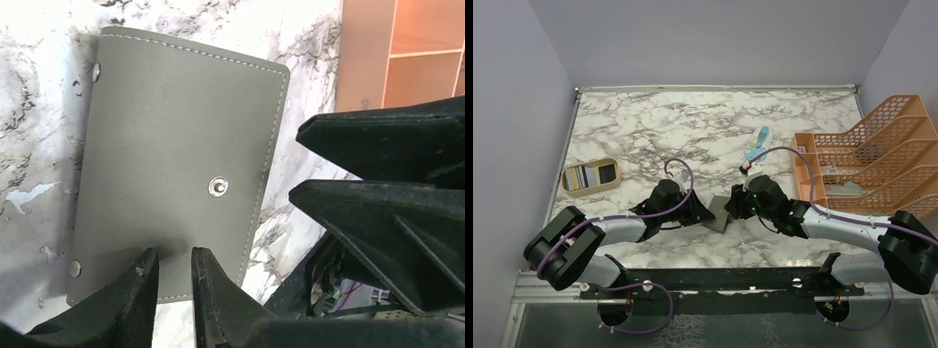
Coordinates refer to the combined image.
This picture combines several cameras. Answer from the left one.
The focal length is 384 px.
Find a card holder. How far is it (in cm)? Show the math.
Position in the image: (169, 141)
Opposite edges: (160, 303), (195, 43)
Span in the image = √((195 − 160)² + (303 − 43)²) = 262 px
Physical span ≈ 10.2 cm
Distance from the camera = focal length × physical span ÷ span in the image = 384 × 10.2 ÷ 262 = 14.9 cm
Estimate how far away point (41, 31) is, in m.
0.125
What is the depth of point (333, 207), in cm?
14.3
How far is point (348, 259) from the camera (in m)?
0.448
